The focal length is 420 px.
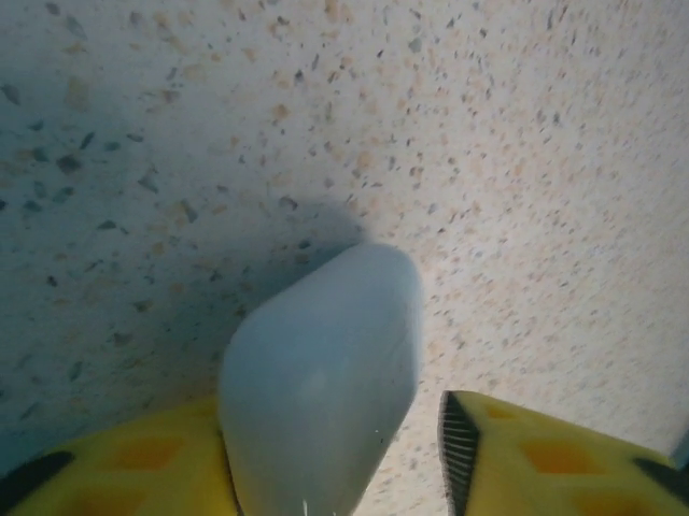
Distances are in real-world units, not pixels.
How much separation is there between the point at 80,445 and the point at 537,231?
0.490ft

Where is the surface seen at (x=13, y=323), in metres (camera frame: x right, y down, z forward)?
(-0.055, 0.011, 0.069)

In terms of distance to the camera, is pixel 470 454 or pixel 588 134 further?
pixel 588 134

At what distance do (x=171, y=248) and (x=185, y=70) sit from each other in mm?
33

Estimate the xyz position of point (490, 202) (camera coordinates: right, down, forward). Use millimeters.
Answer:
(47, -18, 135)

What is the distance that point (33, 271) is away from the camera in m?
0.069

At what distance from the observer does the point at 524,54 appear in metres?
0.131

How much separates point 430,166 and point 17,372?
4.02 inches

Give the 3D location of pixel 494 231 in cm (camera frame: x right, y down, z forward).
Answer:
(5.0, -0.9, 13.9)

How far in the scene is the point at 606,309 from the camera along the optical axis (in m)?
0.203

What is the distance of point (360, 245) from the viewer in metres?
0.102

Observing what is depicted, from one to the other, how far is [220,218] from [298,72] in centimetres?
3.5

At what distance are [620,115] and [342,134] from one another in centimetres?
14.3

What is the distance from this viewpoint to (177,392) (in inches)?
3.42

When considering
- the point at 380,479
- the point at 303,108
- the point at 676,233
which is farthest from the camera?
the point at 676,233

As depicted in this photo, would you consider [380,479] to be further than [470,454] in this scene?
Yes

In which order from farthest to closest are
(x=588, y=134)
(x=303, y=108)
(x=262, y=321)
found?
(x=588, y=134) > (x=303, y=108) > (x=262, y=321)

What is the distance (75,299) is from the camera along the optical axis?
2.88 inches

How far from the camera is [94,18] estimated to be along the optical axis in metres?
0.067

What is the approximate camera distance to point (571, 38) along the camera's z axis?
144 mm

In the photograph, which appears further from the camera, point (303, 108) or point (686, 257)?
point (686, 257)

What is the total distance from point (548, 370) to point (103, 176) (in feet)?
0.591

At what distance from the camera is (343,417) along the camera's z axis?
66 mm
